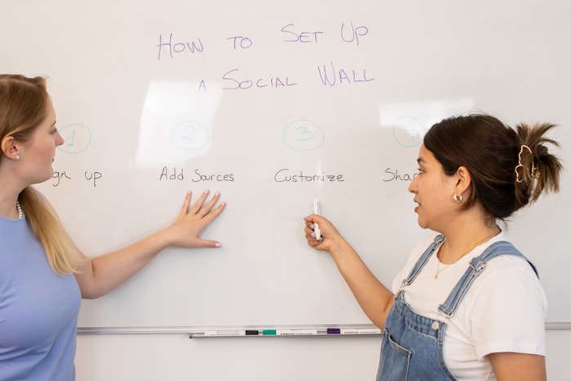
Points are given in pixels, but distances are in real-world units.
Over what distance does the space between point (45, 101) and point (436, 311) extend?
963mm

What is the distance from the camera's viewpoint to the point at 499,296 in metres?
1.09

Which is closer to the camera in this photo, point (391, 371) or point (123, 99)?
point (391, 371)

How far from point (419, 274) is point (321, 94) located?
2.09ft

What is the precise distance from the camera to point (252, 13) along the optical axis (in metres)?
1.69

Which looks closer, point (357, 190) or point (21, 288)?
point (21, 288)

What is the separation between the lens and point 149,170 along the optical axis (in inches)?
66.3

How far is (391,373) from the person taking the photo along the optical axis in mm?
1304

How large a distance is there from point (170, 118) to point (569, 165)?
1.24 meters

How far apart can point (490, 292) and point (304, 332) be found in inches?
29.3

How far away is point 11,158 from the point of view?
1170 millimetres

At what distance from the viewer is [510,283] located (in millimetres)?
1100

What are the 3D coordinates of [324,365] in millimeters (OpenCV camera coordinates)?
(118, 543, 1775)

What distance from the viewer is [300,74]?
5.58 feet

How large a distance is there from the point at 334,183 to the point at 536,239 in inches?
25.6

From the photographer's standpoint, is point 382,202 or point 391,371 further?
point 382,202

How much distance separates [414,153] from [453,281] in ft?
2.02

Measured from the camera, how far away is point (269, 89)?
66.9 inches

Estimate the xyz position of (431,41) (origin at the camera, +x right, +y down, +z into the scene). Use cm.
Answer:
(45, -46, 172)

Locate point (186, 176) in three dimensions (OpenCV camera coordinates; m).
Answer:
(-0.30, -0.04, 1.69)

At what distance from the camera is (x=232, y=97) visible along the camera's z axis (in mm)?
1693
